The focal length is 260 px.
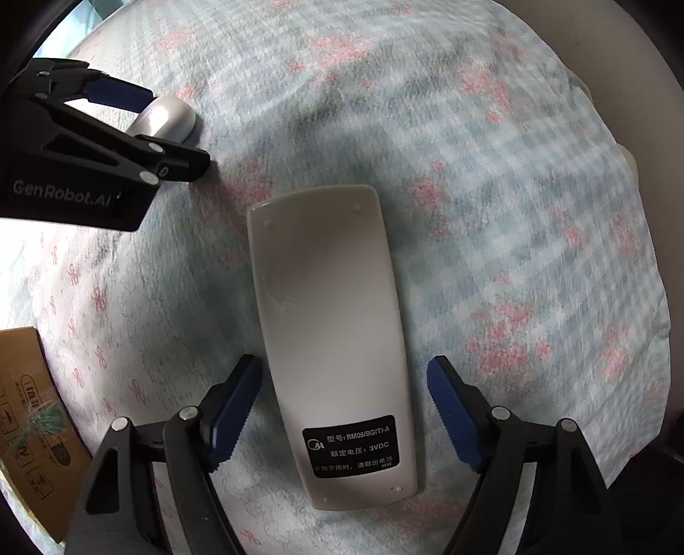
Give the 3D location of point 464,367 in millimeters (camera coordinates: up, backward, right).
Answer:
(-38, -112, 58)

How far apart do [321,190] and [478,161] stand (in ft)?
0.28

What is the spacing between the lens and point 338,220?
0.11 metres

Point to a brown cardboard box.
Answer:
[30, 410]

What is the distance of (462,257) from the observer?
112 mm

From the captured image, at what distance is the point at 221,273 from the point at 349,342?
6.8 cm

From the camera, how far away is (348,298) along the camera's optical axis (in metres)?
0.10

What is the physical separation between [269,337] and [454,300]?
0.08m

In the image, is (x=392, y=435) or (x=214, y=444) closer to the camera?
(x=214, y=444)

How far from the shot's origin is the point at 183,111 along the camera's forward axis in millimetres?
109

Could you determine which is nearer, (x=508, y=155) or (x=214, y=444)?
(x=214, y=444)

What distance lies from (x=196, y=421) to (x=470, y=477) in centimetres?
14.6

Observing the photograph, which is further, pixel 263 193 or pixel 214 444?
pixel 263 193

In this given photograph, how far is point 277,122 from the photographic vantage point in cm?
11.6

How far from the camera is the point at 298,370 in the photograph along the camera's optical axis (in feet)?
0.34

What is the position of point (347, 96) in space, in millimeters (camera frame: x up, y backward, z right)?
(104, -115, 2)

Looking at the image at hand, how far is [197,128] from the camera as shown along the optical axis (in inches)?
4.70

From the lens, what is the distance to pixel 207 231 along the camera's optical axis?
0.12 meters
